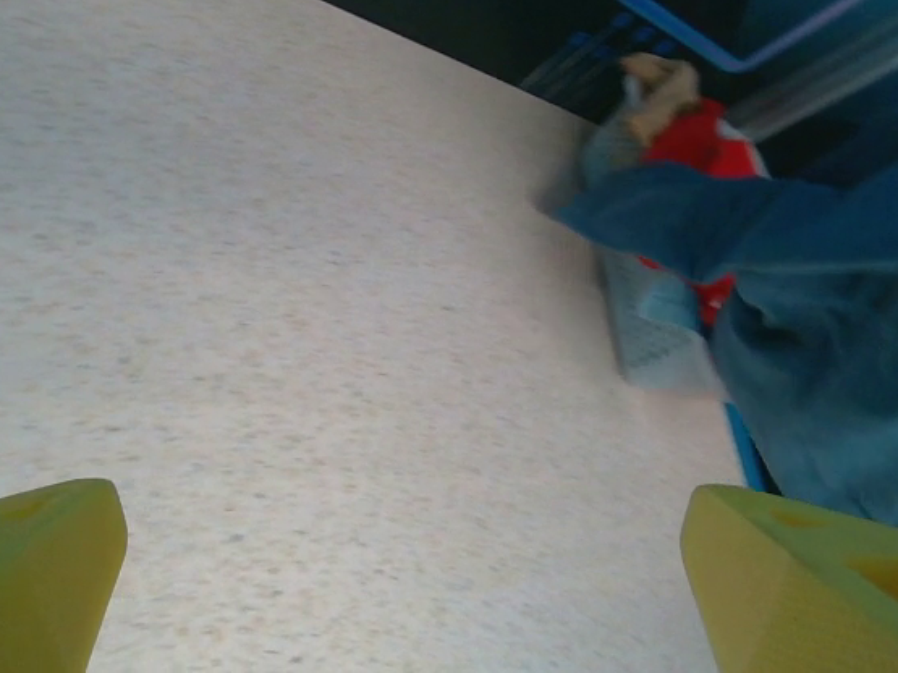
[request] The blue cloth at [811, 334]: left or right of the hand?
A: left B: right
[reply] B
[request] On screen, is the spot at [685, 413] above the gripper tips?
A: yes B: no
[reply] A
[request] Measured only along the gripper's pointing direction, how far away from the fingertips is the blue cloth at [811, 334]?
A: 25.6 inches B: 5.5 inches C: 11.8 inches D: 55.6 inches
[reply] C
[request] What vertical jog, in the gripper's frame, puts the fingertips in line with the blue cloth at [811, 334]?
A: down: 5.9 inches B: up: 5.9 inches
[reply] A
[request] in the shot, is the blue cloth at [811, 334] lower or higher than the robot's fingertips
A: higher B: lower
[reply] A
